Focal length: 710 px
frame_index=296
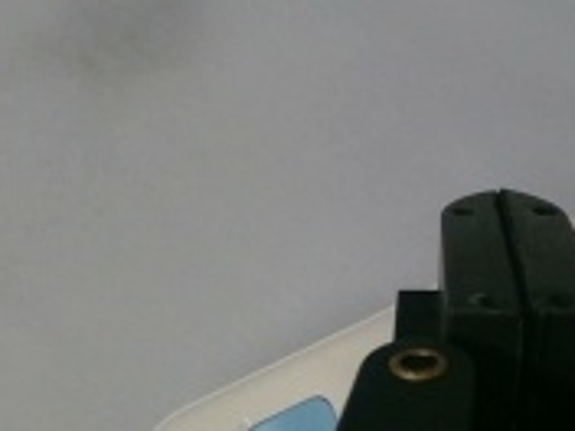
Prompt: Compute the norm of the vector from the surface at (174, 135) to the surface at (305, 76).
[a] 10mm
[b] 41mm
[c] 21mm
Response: [b]

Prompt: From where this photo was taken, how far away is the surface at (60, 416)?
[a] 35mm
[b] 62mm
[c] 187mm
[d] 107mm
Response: [c]

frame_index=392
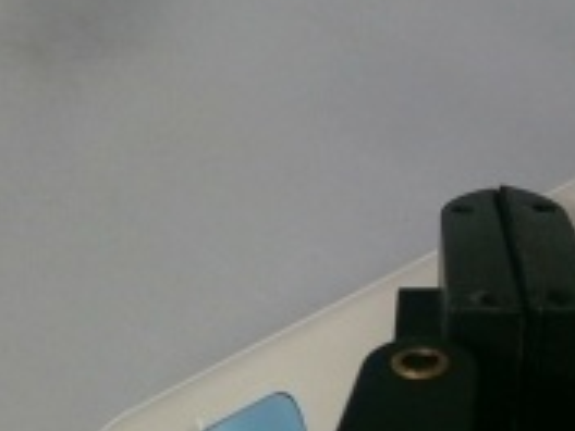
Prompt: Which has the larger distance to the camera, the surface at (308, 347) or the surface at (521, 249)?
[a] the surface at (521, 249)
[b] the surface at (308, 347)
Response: [b]

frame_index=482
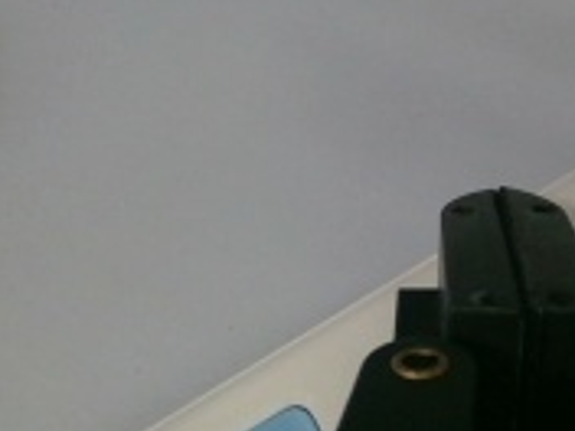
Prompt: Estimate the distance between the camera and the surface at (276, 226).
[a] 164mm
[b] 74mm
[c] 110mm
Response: [a]

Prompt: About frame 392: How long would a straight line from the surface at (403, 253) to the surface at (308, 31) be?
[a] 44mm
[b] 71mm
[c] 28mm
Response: [b]

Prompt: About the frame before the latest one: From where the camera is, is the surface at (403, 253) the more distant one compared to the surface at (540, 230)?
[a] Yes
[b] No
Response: [a]

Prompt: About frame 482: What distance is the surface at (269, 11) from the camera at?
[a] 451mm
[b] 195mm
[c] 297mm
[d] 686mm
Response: [b]

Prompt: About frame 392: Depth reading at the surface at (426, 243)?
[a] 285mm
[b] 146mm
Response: [b]

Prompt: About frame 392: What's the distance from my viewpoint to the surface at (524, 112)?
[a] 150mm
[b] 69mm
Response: [a]

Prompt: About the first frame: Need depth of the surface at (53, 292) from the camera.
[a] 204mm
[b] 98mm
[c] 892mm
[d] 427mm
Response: [a]

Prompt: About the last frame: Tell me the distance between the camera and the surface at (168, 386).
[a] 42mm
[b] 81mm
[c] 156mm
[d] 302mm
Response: [c]

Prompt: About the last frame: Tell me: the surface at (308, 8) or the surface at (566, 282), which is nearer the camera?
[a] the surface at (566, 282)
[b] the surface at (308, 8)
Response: [a]

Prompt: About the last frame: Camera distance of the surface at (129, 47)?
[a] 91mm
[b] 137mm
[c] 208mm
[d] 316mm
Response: [c]

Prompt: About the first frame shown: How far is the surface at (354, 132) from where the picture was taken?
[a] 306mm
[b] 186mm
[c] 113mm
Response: [b]

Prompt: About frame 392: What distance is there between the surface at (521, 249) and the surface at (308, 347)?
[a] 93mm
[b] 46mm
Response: [b]

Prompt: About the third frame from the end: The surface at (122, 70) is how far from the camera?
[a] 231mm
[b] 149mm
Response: [a]

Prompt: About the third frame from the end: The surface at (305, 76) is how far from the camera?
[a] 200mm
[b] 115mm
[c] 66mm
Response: [a]

